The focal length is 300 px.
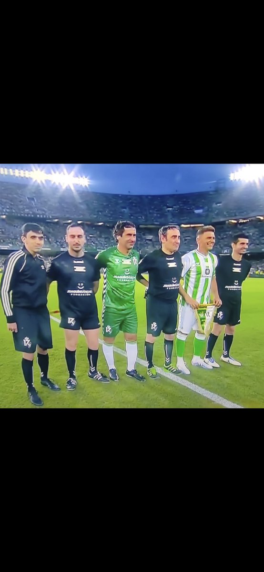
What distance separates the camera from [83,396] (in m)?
2.50

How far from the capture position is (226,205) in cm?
254

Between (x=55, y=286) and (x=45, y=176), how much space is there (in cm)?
89

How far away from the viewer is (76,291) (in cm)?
245

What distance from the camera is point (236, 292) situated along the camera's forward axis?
8.76 ft

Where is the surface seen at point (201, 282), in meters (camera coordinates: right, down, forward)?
(0.60, -0.03, 2.61)

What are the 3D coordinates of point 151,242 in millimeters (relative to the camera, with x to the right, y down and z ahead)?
(163, -360, 2514)

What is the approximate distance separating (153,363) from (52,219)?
1.48 metres

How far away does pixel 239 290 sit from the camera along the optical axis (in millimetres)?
2672

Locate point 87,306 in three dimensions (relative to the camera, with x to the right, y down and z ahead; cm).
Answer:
(-36, 17, 248)

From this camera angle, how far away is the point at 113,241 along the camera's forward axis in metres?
2.48

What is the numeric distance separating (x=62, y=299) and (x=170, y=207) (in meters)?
1.16

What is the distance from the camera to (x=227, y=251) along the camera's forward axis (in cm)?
260

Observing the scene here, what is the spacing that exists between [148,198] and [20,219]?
1.05 meters

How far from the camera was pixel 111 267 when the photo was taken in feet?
8.11

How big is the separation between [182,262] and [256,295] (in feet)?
2.43

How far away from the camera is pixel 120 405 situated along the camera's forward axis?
252cm

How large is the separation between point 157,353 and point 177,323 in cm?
31
